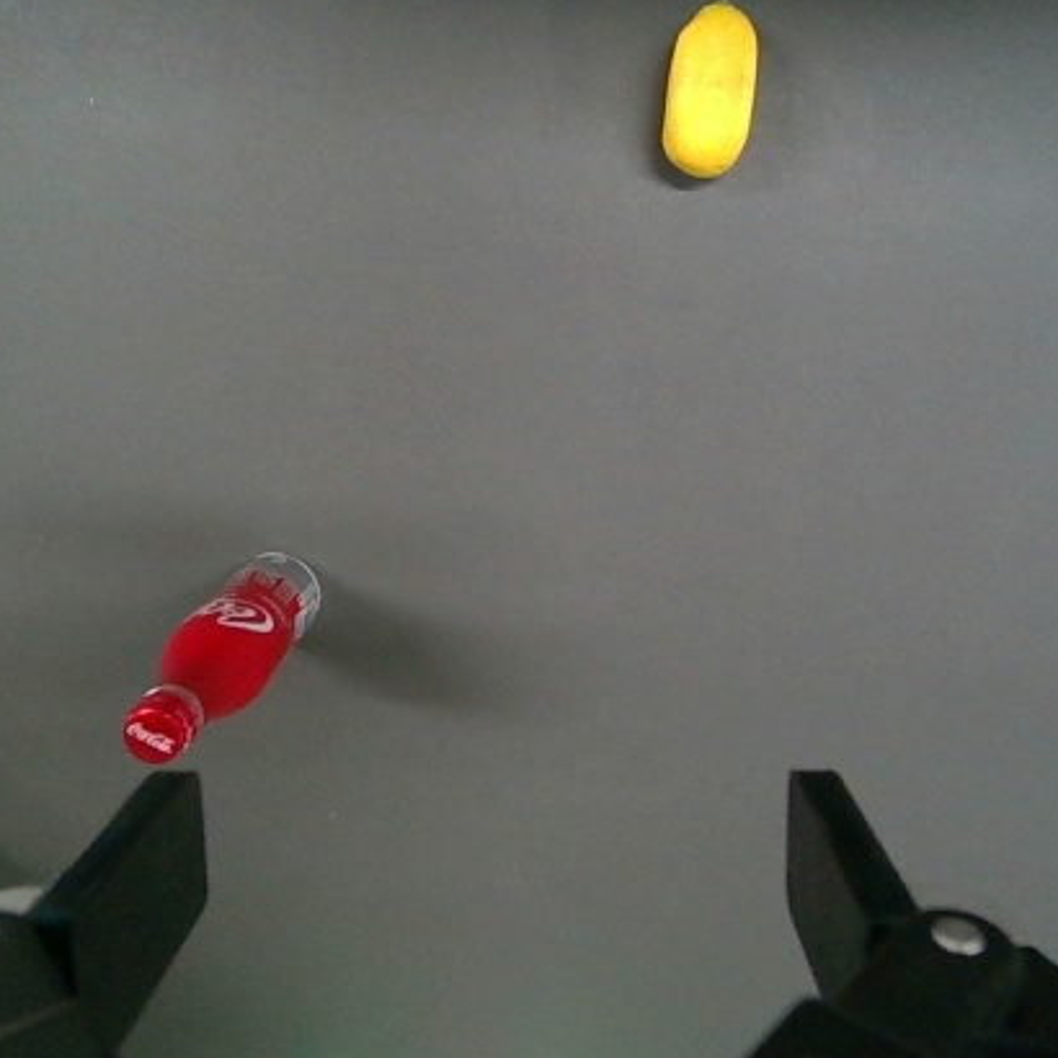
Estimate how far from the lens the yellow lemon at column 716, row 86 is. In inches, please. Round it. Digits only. 20
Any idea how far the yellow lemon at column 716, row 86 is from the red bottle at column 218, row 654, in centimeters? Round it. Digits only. 37
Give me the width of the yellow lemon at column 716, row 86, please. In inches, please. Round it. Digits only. 2
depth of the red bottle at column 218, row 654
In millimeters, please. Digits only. 475
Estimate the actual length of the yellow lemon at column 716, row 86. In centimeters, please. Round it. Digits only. 9
